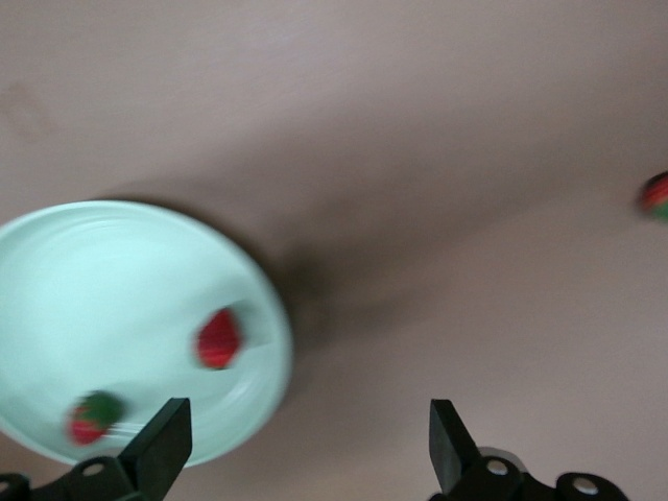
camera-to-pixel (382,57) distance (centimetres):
23.3
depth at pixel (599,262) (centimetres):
29.6
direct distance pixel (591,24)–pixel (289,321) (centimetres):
26.5
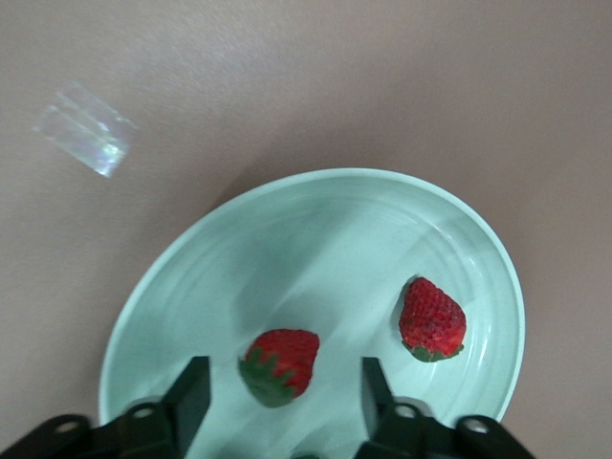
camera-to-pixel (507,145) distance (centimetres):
19.2
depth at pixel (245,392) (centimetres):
17.9
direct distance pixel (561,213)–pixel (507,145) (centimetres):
5.7
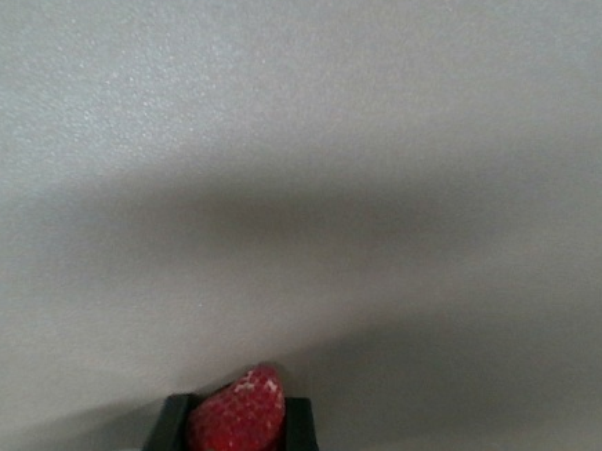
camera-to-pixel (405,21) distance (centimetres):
14.6
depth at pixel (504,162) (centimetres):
15.5
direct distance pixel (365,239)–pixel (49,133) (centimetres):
9.1
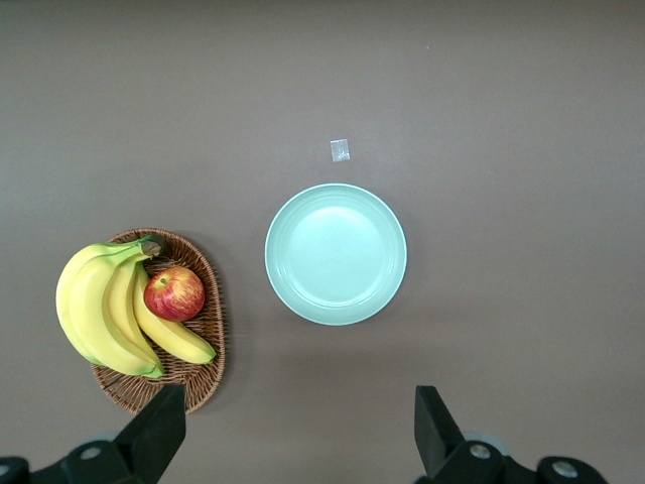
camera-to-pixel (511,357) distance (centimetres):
55.8
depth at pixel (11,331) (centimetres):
60.8
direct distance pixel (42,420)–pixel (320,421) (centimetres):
44.3
